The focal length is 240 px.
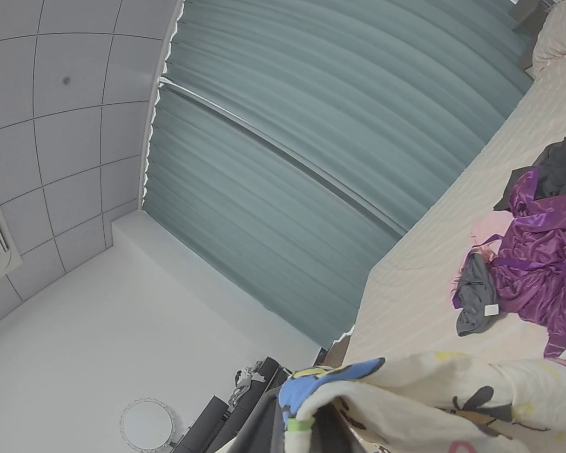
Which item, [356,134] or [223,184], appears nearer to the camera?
[356,134]

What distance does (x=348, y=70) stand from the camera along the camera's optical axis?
1.44 m

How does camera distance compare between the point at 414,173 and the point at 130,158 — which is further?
the point at 130,158

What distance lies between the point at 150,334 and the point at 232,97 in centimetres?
239.5

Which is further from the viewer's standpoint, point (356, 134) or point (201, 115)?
point (201, 115)

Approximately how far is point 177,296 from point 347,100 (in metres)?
2.47

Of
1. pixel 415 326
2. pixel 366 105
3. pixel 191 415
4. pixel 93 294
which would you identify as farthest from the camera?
pixel 93 294

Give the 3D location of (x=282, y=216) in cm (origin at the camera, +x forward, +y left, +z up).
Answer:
(209.4, 0.5, 8.5)

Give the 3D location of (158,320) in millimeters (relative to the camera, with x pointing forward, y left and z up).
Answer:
(2348, 1383, -995)

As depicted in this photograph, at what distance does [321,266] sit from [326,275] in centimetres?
10.6

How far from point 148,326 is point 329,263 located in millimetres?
2012

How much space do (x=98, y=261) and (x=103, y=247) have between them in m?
0.20

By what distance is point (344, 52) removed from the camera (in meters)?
1.40

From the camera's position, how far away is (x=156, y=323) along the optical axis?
7.563 ft

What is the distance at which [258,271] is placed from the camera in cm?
247.0

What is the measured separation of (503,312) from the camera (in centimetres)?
35.6

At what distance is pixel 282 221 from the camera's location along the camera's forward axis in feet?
6.95

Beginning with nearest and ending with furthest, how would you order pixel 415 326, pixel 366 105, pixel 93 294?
pixel 415 326 < pixel 366 105 < pixel 93 294

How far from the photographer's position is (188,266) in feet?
8.55

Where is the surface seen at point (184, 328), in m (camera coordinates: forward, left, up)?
(2.403, 1.106, -1.099)

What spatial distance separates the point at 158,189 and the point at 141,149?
0.50 m

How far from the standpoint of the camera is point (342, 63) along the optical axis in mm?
1431

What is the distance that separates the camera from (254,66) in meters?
1.68
